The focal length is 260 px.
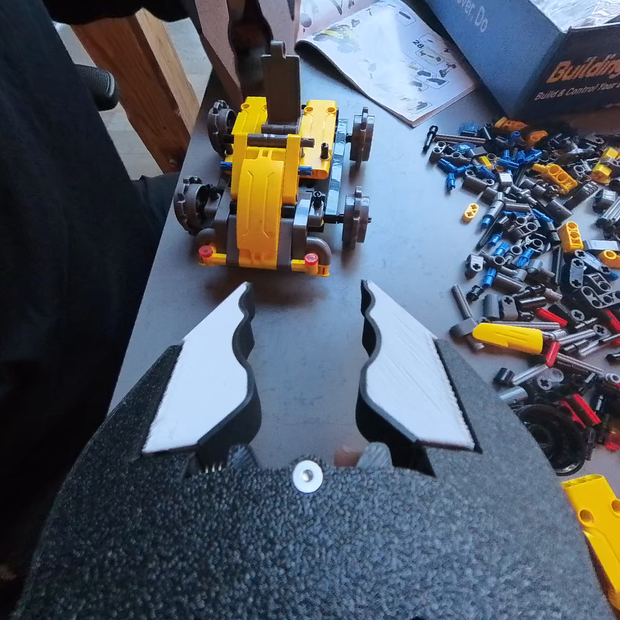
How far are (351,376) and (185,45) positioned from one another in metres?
2.40

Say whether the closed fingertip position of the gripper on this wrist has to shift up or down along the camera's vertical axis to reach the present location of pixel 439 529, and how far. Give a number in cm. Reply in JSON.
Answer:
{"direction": "down", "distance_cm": 5.2}

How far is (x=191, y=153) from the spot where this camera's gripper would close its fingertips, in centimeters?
18.7

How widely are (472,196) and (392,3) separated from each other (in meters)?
0.27

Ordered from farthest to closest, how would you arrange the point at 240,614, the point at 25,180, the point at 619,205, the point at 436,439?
the point at 619,205 → the point at 25,180 → the point at 436,439 → the point at 240,614

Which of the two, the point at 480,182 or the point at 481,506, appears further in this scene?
the point at 480,182

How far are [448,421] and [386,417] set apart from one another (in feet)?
0.05

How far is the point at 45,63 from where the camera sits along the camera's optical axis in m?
0.15

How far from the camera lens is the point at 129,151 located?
126.1 centimetres

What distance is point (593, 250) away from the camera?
174 mm

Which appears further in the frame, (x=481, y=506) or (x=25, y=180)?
(x=25, y=180)

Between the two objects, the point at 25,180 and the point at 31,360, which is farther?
the point at 31,360

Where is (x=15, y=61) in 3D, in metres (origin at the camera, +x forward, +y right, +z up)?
(0.140, -0.158, 0.133)

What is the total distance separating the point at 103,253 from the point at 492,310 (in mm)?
294

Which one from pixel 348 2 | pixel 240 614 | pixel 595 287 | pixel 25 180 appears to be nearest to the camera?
pixel 240 614

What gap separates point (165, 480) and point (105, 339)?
0.24 meters

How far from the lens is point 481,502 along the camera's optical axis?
5.2 centimetres

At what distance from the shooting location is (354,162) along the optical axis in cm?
22.4

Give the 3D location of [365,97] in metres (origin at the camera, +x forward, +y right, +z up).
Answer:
(0.256, 0.055, 0.209)

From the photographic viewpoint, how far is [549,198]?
19.9cm

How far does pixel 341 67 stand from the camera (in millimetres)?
262

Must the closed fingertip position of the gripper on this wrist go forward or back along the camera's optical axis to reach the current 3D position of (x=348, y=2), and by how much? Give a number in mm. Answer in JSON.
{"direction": "forward", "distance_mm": 149}

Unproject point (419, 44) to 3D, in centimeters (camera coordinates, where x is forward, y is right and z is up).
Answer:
(27.9, 11.8, 28.4)

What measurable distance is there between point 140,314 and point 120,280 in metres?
0.10

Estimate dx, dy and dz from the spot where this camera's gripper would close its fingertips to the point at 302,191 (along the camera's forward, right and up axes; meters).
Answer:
(0.013, -0.005, 0.062)

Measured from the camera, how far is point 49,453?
8.67 inches

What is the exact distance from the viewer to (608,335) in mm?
157
